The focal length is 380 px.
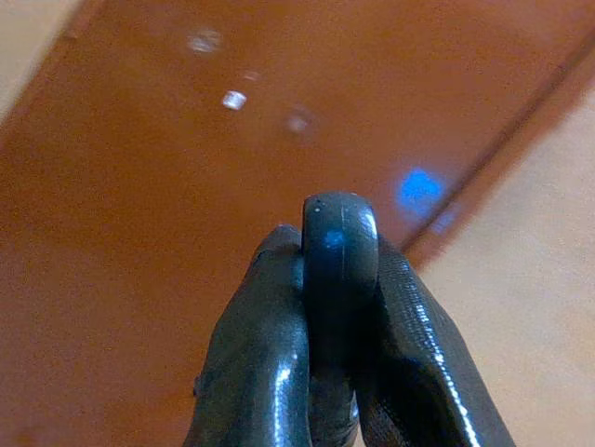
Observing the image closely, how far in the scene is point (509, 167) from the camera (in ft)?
1.835

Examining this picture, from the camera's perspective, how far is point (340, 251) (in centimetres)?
6.6

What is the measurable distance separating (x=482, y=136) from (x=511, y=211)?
12.3cm

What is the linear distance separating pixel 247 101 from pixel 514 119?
0.436 m

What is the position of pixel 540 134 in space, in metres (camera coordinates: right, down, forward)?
(0.356, -0.124, 0.556)

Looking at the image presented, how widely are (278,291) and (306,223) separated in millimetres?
14

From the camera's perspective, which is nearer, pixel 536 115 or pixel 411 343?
pixel 411 343

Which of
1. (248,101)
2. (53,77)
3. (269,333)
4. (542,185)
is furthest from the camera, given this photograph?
(53,77)

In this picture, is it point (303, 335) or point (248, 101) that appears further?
point (248, 101)

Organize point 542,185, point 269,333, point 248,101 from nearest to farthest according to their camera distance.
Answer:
point 269,333, point 542,185, point 248,101

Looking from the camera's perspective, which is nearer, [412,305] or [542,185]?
[412,305]

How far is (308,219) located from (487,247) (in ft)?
1.812

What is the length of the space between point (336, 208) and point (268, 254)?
17 millimetres

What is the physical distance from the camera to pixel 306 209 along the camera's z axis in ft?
0.238

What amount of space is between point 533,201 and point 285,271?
0.583m

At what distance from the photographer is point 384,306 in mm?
65

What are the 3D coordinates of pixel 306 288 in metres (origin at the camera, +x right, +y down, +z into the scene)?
(0.001, 0.012, 0.067)

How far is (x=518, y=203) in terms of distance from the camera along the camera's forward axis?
0.548m

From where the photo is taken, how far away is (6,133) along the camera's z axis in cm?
85.6

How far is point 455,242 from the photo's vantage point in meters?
0.562

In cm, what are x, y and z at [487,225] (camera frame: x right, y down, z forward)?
(27.7, 1.0, 55.4)

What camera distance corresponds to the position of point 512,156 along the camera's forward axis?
0.561 metres

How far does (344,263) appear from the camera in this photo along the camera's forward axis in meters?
0.066
